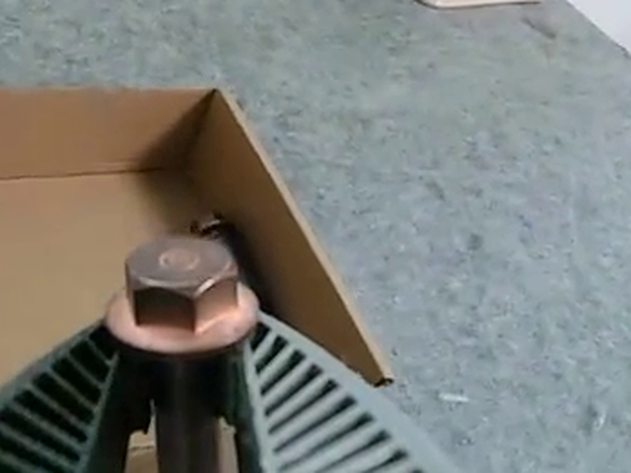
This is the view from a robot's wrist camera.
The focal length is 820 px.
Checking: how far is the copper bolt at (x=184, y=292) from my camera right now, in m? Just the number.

0.110

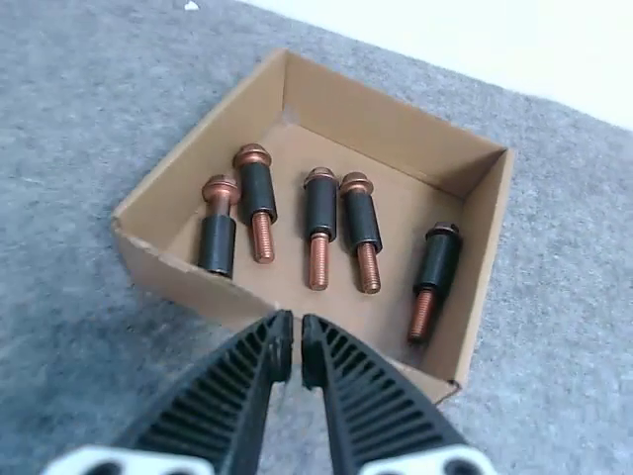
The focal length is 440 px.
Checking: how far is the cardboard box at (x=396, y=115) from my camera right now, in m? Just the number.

0.272

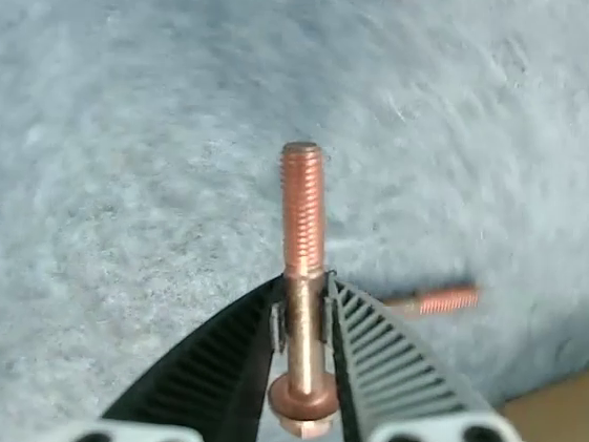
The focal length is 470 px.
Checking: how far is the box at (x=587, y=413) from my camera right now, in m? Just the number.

0.197

